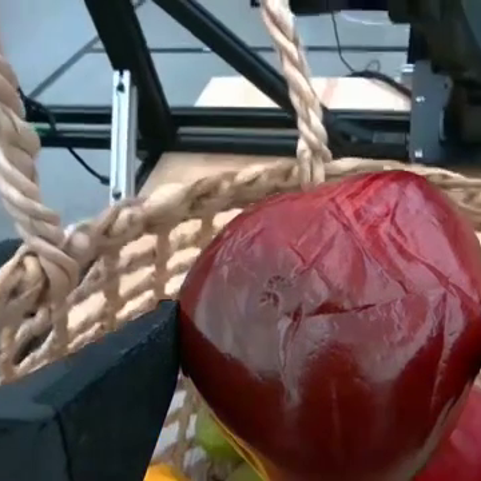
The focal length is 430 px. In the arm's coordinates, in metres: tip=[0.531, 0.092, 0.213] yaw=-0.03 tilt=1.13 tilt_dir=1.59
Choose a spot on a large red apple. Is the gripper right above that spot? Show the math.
Large red apple: pixel (332, 295)
Going straight down, the gripper lands at: (338, 317)
Offset right in the image ≈ -0.001 m
Offset up in the image ≈ -0.010 m (measured in the arm's xy plane; from this camera angle, the point appears above the landing spot)
Image right, in the arm's axes = (cos(yaw), sin(yaw)) = (cos(-0.03), sin(-0.03)) = (1.000, -0.030)
Image up, in the arm's axes = (-sin(yaw), cos(yaw)) = (0.030, 1.000)
Move = offset right × image right + offset up × image up = -0.001 × (1.000, -0.030) + (-0.010) × (0.030, 1.000) = (-0.001, -0.010) m
New position = tip + move = (0.531, 0.092) + (-0.001, -0.010) = (0.530, 0.082) m
Length of the move = √((-0.001)² + (-0.010)²) = 0.010 m
Lined up (within 0.02 m)? 0.010 < 0.02, so yes
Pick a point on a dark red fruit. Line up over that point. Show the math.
Dark red fruit: pixel (477, 456)
Going straight down, the gripper lands at: (338, 317)
Offset right in the image ≈ 0.060 m
Offset up in the image ≈ 0.005 m (measured in the arm's xy plane; from this camera angle, the point appears below the landing spot)
Image right, in the arm's axes = (cos(yaw), sin(yaw)) = (cos(-0.03), sin(-0.03)) = (1.000, -0.030)
Image up, in the arm's axes = (-sin(yaw), cos(yaw)) = (0.030, 1.000)
Move = offset right × image right + offset up × image up = 0.060 × (1.000, -0.030) + 0.005 × (0.030, 1.000) = (0.060, 0.003) m
New position = tip + move = (0.531, 0.092) + (0.060, 0.003) = (0.591, 0.095) m
Length of the move = √(0.060² + 0.003²) = 0.060 m
Lined up already (within 0.02 m)? 0.060 ≥ 0.02, so no
